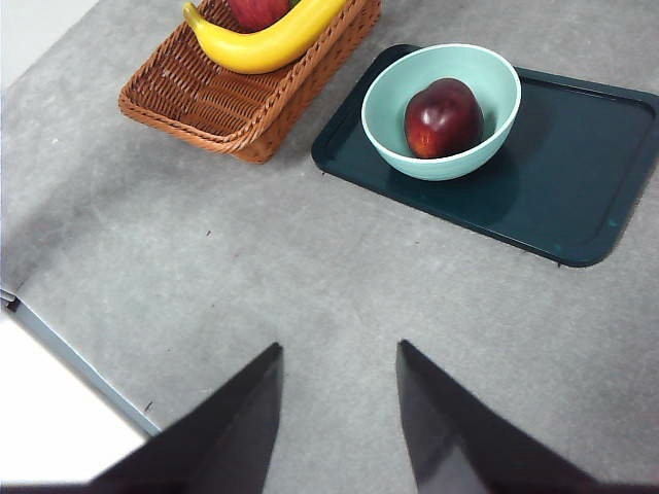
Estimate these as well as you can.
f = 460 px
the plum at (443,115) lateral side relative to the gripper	right
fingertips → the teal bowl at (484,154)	10.2 inches
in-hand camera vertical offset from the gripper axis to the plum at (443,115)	1.4 inches up
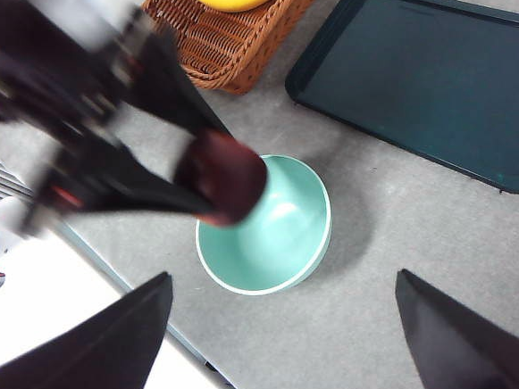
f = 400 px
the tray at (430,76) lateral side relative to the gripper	right
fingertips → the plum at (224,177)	5.0 inches
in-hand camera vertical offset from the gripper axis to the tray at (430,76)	1.2 inches up
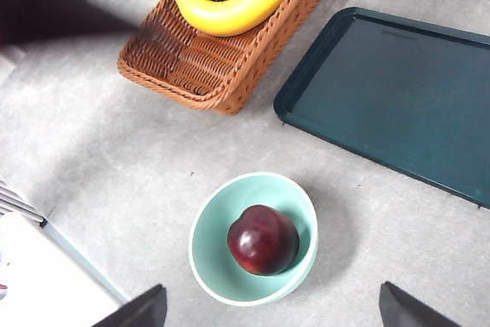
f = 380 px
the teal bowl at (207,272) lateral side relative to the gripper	left
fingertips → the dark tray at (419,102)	12.7 inches
